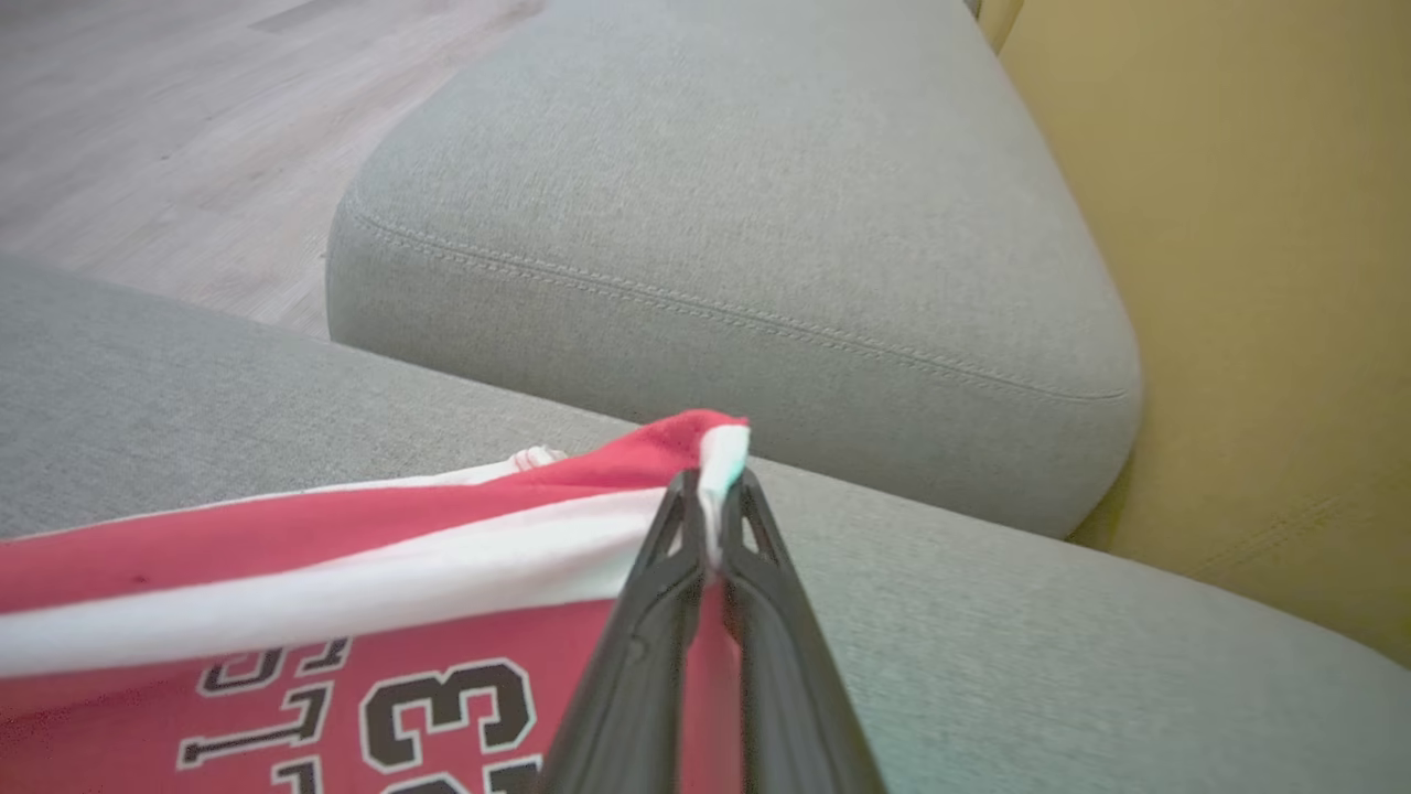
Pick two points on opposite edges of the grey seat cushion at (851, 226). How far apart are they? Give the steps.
Real span ≈ 49.7 cm
Endpoints: (420, 109), (1118, 299)
Span in the image = √((1118 − 420)² + (299 − 109)²) = 723 px
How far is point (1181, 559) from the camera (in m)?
0.34
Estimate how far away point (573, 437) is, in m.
0.21
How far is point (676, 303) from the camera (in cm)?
31.7
